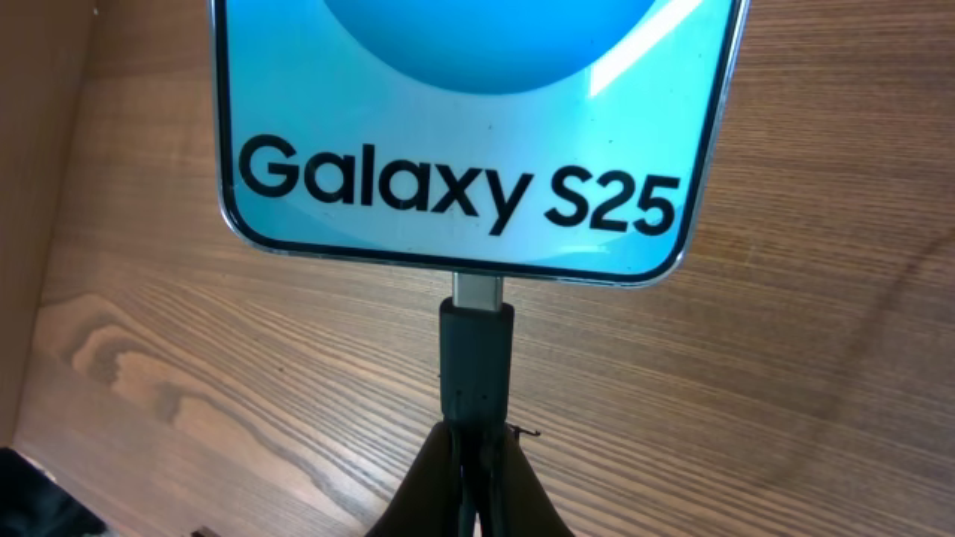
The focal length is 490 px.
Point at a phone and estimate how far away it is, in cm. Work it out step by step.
Position in the image: (463, 134)
Edges: (218, 143), (712, 143)
Apparent size = 712 - 218 = 494 px
True size: about 7.1 cm
Depth = focal length * true size / apparent size = 490 * 7.1 / 494 = 7.0 cm
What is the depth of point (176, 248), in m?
0.529
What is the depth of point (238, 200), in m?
0.071
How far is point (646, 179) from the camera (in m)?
0.070
